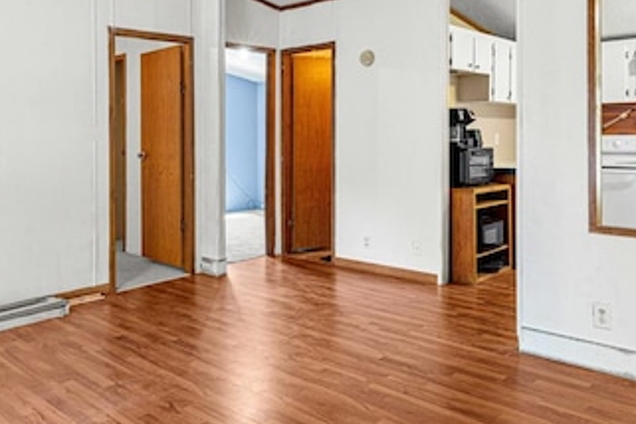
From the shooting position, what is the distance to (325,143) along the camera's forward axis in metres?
6.46

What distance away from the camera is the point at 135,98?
5.76 m

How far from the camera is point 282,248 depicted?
6.21 m

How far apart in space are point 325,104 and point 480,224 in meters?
2.09

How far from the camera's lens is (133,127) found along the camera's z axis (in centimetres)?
583

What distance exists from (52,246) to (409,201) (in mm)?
2833

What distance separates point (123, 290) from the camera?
4841mm

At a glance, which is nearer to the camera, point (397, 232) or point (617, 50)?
point (617, 50)

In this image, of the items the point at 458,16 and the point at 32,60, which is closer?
the point at 32,60

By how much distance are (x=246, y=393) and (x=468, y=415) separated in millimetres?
988

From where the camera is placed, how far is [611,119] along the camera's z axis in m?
3.19

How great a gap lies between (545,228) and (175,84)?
3.28 m

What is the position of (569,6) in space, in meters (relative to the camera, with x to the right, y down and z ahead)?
(1.29, -1.06, 3.13)

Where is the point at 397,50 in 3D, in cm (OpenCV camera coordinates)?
(67, -140, 518)

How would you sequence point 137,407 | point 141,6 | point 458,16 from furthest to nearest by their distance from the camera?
point 458,16 > point 141,6 > point 137,407

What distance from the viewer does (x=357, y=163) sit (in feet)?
18.2

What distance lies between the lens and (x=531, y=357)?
345cm

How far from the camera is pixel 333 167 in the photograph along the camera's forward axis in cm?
575

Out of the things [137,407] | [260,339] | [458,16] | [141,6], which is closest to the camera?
[137,407]

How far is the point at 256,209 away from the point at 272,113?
13.1 ft

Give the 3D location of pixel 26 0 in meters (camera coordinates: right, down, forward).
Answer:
(-2.08, -1.50, 4.08)

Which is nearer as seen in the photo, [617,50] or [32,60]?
[617,50]

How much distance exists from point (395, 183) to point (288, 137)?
130 centimetres
